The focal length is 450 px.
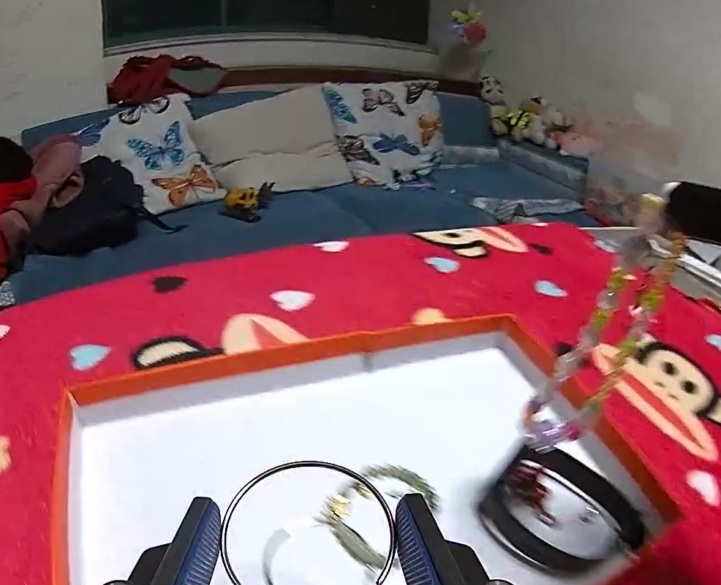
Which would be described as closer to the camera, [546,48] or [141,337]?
[141,337]

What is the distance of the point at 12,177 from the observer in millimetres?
1011

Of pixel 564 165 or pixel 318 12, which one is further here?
pixel 318 12

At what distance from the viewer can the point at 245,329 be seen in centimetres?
32.0

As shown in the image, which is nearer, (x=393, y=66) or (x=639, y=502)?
(x=639, y=502)

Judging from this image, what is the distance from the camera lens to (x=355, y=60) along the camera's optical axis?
244.9cm

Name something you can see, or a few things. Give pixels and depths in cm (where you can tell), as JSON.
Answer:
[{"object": "green bracelet", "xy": [382, 510]}, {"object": "necklace", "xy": [612, 320]}, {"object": "orange-rimmed box", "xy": [297, 352], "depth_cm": 26.0}, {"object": "blue sofa", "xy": [308, 203], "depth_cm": 152.2}, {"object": "thin black hoop", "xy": [308, 543]}, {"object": "black bangle", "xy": [564, 517]}]

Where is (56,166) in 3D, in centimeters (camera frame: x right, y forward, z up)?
(-92.1, 114.6, 45.5)

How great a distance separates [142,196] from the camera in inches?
48.12

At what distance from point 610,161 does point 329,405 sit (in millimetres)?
2159

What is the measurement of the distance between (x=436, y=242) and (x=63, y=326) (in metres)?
0.38

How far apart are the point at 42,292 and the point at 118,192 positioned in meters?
0.41

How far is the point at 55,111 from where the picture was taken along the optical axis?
1.39 metres

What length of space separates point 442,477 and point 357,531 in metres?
0.06

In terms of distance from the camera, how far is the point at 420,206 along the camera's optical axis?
160.9cm

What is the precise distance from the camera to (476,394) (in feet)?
0.92

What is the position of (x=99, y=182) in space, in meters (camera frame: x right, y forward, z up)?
(-0.783, 1.198, 0.382)

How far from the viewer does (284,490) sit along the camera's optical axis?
202mm
